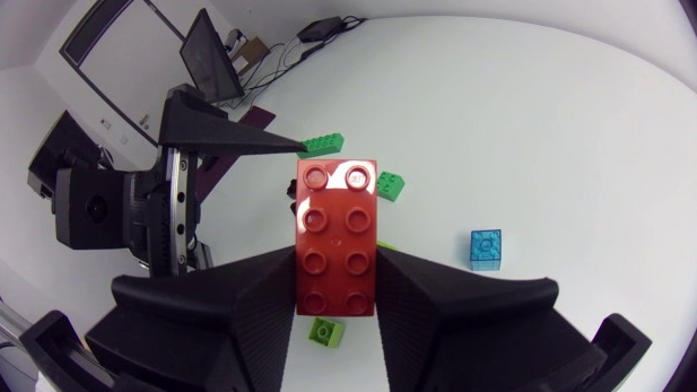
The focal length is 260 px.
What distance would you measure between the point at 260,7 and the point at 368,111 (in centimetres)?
148.6

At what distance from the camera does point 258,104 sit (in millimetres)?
859

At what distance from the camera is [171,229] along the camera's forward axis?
0.129 m

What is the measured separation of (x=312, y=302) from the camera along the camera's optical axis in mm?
95

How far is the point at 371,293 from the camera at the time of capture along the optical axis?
9.6cm

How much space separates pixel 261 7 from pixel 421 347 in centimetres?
186.9

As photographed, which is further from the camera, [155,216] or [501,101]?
[501,101]

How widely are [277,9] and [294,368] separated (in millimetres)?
1666

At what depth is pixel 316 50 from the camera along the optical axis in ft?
2.861

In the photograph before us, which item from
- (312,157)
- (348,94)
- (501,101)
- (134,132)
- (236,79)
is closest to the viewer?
(501,101)

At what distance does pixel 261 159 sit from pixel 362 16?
0.720 meters

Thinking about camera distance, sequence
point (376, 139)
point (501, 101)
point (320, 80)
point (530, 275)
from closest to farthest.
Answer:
point (530, 275), point (501, 101), point (376, 139), point (320, 80)

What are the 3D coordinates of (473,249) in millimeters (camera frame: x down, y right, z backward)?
(52, 120, -222)

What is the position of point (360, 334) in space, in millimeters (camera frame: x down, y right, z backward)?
(161, 15, -267)

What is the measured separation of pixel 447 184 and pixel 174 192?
0.978ft

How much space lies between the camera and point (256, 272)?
0.061m

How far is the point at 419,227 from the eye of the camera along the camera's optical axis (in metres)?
0.306

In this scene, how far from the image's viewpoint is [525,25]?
38.4 centimetres

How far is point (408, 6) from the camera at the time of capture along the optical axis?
642mm

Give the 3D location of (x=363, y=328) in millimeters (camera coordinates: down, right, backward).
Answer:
(153, 18, -270)

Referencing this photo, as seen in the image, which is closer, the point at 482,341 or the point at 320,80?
the point at 482,341

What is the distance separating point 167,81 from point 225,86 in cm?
186.1

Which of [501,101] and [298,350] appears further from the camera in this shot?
[501,101]
